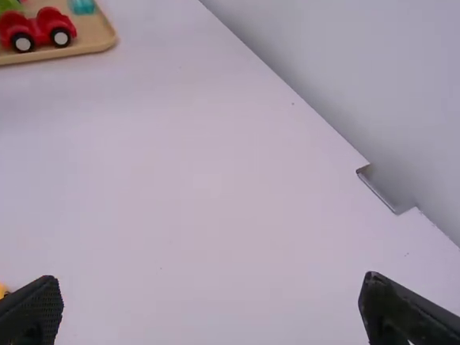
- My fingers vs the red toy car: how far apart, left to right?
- Left: 241 millimetres
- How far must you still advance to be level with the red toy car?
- 366 millimetres
